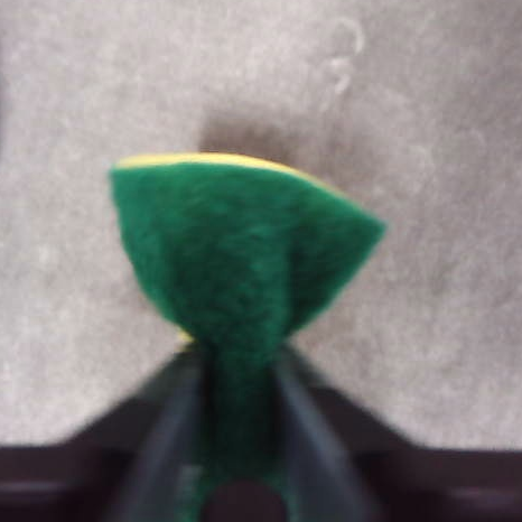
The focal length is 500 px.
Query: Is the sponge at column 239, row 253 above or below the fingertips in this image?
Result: above
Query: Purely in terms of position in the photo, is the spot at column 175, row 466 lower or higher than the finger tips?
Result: lower
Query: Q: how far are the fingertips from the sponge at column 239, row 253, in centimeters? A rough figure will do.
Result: 3
